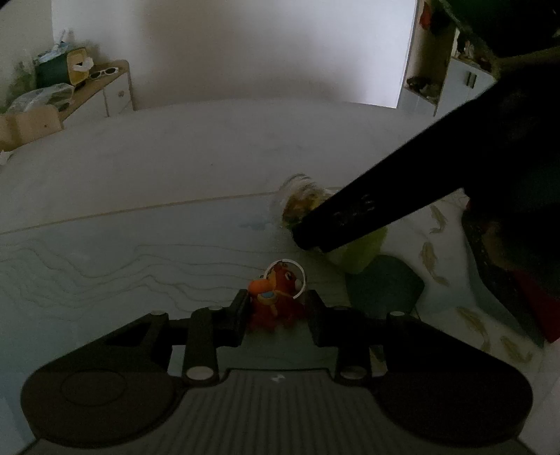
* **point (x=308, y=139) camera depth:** 0.338 m
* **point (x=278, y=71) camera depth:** 0.952 m
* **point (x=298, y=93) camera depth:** 1.043 m
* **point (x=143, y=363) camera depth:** 0.059 m
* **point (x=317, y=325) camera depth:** 0.103 m
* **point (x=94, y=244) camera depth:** 0.187 m
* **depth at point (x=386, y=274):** 0.189 m
